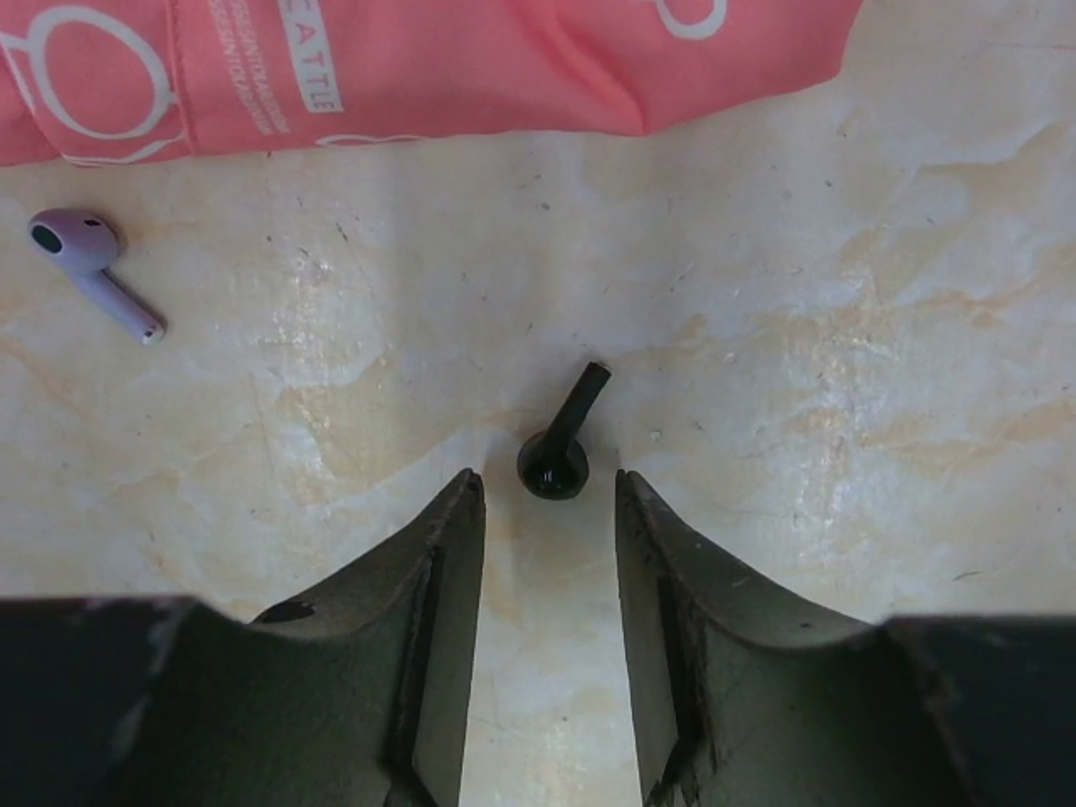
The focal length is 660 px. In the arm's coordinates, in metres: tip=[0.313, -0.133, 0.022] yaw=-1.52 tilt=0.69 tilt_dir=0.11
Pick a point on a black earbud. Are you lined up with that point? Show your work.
Black earbud: pixel (550, 463)
Where the gripper would land if it went straight down: (550, 488)
Offset right in the picture ≈ 0.000 m
Offset up in the picture ≈ 0.007 m
Picture right, in the arm's axes = (cos(yaw), sin(yaw)) = (cos(-1.52), sin(-1.52)) = (0.051, -0.999)
Picture up, in the arm's axes = (-sin(yaw), cos(yaw)) = (0.999, 0.051)
Move = offset right × picture right + offset up × picture up = 0.000 × (0.051, -0.999) + 0.007 × (0.999, 0.051) = (0.007, 0.000) m
Target = tip + move = (0.313, -0.133) + (0.007, 0.000) = (0.320, -0.133) m
Length of the move = √(0.007² + 0.000²) = 0.007 m
Lined up (within 0.02 m)? 0.007 < 0.02, so yes
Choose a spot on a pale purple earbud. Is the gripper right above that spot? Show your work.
Pale purple earbud: pixel (76, 239)
Where the gripper would land if it went straight down: (550, 488)
Offset right in the picture ≈ -0.098 m
Offset up in the picture ≈ 0.056 m
Picture right, in the arm's axes = (cos(yaw), sin(yaw)) = (cos(-1.52), sin(-1.52)) = (0.051, -0.999)
Picture up, in the arm's axes = (-sin(yaw), cos(yaw)) = (0.999, 0.051)
Move = offset right × picture right + offset up × picture up = -0.098 × (0.051, -0.999) + 0.056 × (0.999, 0.051) = (0.051, 0.101) m
Target = tip + move = (0.313, -0.133) + (0.051, 0.101) = (0.364, -0.032) m
Length of the move = √(0.051² + 0.101²) = 0.113 m
Lined up (within 0.02 m)? 0.113 ≥ 0.02, so no
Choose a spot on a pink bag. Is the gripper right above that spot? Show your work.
Pink bag: pixel (110, 83)
Where the gripper would land if it went straight down: (550, 488)
Offset right in the picture ≈ -0.059 m
Offset up in the picture ≈ 0.075 m
Picture right, in the arm's axes = (cos(yaw), sin(yaw)) = (cos(-1.52), sin(-1.52)) = (0.051, -0.999)
Picture up, in the arm's axes = (-sin(yaw), cos(yaw)) = (0.999, 0.051)
Move = offset right × picture right + offset up × picture up = -0.059 × (0.051, -0.999) + 0.075 × (0.999, 0.051) = (0.072, 0.063) m
Target = tip + move = (0.313, -0.133) + (0.072, 0.063) = (0.385, -0.070) m
Length of the move = √(0.072² + 0.063²) = 0.096 m
Lined up (within 0.02 m)? 0.096 ≥ 0.02, so no
